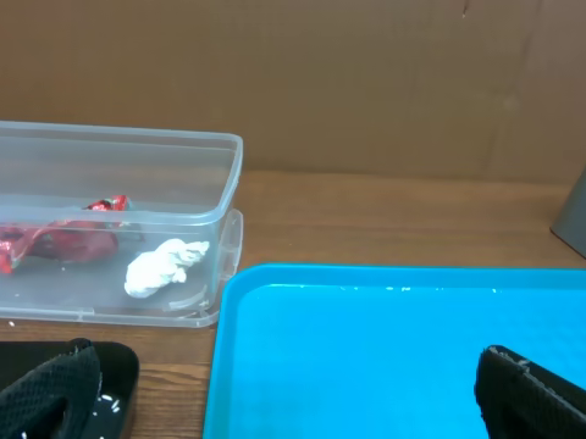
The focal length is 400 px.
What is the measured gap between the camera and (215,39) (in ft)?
1.704

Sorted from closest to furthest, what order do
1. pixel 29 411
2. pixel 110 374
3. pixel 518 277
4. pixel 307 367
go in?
1. pixel 29 411
2. pixel 110 374
3. pixel 307 367
4. pixel 518 277

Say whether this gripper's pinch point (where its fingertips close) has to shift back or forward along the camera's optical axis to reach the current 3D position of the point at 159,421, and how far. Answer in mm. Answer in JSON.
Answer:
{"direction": "forward", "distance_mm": 157}

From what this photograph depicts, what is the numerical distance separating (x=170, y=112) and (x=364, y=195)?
0.302 m

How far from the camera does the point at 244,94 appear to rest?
0.557m

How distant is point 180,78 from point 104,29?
0.357ft

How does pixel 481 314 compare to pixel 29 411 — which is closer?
pixel 29 411

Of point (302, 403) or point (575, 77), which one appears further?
point (575, 77)

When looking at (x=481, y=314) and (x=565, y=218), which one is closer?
(x=481, y=314)

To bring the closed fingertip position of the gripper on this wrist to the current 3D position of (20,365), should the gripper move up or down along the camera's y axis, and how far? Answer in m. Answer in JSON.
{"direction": "down", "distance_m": 0.060}

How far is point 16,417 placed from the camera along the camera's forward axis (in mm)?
67

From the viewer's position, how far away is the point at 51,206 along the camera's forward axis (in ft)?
1.478

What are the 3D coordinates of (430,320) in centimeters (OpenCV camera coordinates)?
(12.0, 8.8, 34.7)

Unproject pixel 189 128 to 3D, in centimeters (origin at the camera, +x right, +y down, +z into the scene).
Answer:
(-15.1, -13.3, 58.0)

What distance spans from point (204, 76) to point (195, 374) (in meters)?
0.407

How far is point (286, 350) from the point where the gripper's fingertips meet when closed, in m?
0.222

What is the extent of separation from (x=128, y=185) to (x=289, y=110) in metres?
0.250

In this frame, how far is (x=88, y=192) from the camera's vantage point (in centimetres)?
45.1

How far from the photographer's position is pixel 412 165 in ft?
2.036

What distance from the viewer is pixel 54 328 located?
1.030 feet

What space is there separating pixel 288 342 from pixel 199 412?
8.6cm

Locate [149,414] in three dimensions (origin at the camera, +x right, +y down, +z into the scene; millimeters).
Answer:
(-94, 127, 255)

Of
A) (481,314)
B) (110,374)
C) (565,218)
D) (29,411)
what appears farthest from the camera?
(565,218)

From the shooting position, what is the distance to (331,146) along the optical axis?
60.1 cm

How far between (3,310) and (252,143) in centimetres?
37.8

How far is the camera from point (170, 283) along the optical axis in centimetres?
32.2

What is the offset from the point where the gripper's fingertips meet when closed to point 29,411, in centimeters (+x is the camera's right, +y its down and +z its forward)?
(-4.6, 0.1, -2.5)
